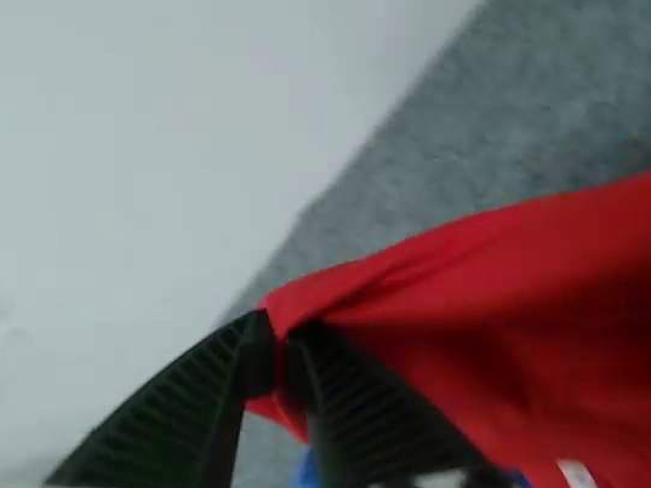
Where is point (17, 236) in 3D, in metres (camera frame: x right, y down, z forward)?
(-0.256, -0.006, 0.448)

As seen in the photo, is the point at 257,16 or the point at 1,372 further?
the point at 1,372

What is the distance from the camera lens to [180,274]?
540 mm

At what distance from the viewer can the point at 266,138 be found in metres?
0.493

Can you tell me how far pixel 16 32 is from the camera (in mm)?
373

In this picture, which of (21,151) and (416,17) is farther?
(416,17)

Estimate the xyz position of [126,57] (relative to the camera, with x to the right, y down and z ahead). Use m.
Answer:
(-0.151, -0.142, 0.408)

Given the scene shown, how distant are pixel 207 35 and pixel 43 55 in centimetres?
12.0

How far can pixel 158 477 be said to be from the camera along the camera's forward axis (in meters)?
0.080

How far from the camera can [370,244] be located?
0.502 meters

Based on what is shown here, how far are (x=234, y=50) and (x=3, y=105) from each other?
0.583ft

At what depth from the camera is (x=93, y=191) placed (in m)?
0.453

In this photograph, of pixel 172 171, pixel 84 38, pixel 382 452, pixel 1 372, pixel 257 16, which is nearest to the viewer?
pixel 382 452

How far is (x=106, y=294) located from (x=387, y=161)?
0.298 meters

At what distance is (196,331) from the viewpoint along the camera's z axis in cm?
59.8

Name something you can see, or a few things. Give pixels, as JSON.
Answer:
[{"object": "red shirt", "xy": [503, 290]}]

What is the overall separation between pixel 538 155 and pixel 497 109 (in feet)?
0.216

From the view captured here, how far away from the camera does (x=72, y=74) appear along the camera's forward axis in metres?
0.399
